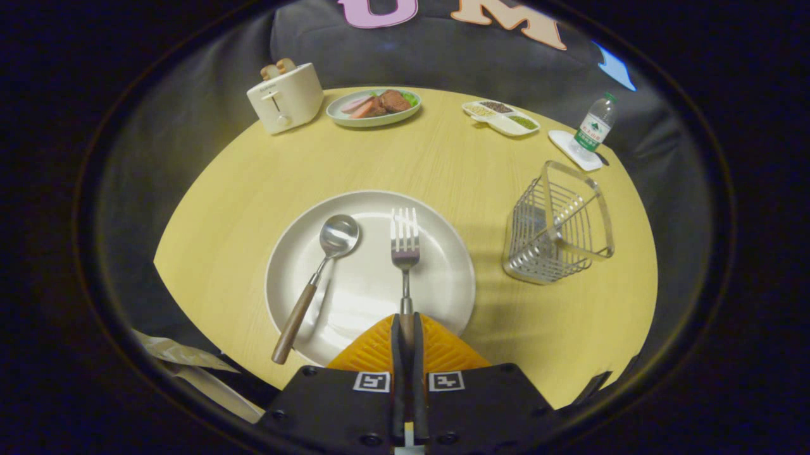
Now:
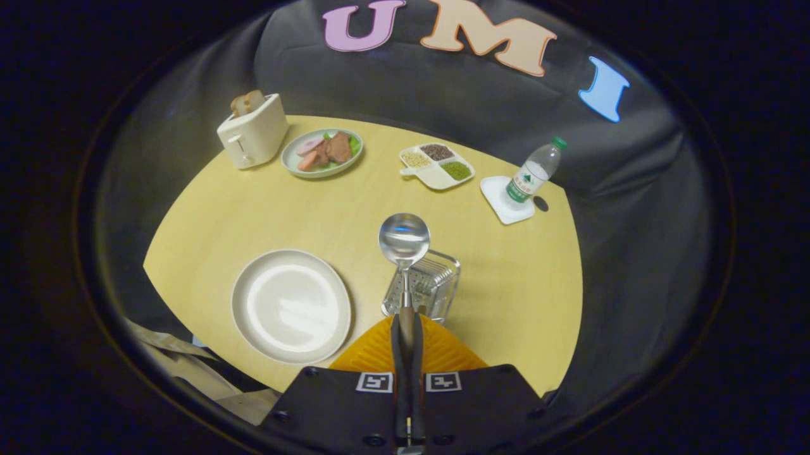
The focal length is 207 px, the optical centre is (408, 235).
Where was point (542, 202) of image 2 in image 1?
[602, 157]
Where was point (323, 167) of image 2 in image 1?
[381, 116]
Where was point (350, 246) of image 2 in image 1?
[440, 189]
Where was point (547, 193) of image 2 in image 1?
[602, 150]
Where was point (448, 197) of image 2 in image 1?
[525, 144]
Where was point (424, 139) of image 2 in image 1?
[477, 98]
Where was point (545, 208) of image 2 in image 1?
[607, 163]
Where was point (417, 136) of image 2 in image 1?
[468, 96]
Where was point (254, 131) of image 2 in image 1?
[292, 87]
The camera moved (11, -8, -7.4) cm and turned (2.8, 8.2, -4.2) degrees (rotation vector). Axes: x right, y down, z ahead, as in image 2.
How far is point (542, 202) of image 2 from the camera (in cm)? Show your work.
In image 1: (602, 157)
Lens distortion: too large to triangulate
Depth: about 47.2 cm
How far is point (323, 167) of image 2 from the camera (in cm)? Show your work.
In image 1: (381, 116)
Lens distortion: too large to triangulate
Depth: about 42.7 cm
